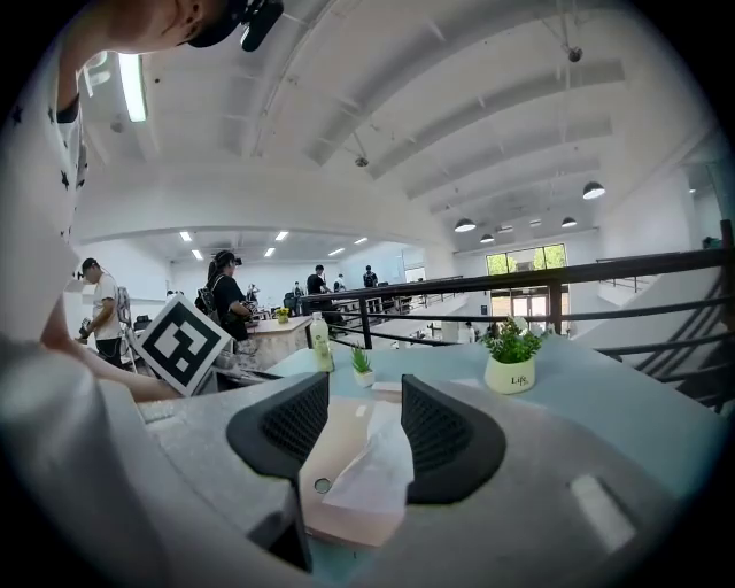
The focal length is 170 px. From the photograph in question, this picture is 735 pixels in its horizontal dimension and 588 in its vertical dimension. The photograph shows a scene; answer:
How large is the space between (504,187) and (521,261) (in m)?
2.650

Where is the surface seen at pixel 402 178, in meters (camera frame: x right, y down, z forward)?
(0.940, -2.893, 4.034)

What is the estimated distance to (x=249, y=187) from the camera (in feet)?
7.221

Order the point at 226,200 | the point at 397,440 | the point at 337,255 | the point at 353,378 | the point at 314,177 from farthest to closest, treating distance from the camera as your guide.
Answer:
1. the point at 337,255
2. the point at 314,177
3. the point at 226,200
4. the point at 353,378
5. the point at 397,440

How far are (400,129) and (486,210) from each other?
14.529 ft

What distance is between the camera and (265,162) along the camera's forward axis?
2331mm

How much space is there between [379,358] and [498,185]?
5.853 metres

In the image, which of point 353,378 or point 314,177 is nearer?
point 353,378

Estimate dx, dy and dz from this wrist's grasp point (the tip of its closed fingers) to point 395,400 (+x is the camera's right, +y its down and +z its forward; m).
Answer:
(0.076, 0.206, 0.259)

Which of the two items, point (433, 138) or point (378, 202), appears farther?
point (378, 202)

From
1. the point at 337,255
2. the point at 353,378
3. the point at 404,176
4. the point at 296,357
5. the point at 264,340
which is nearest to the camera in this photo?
the point at 353,378

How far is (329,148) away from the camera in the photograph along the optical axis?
2596 millimetres

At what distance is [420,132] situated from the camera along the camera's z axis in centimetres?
257.5

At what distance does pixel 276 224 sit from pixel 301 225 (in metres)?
0.430

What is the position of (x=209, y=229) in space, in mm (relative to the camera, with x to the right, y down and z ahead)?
(-2253, -873, 1926)

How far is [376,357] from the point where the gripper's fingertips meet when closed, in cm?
60.5

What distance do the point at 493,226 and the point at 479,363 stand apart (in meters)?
6.784

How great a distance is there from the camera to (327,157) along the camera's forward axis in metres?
2.739

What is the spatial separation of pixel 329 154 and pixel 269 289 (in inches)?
185.37

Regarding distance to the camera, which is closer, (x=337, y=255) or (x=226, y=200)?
(x=226, y=200)

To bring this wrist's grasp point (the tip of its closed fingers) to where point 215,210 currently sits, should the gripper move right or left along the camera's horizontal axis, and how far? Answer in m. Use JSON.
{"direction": "left", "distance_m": 2.144}

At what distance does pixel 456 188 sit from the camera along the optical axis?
4091 millimetres

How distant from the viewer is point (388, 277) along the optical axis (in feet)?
18.229

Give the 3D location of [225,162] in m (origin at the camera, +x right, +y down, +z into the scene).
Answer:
(-2.208, -2.001, 1.911)

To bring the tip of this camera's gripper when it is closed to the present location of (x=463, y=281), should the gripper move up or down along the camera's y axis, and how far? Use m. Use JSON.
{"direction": "up", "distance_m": 0.098}

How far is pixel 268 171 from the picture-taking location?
2376mm

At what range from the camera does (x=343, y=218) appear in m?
3.331
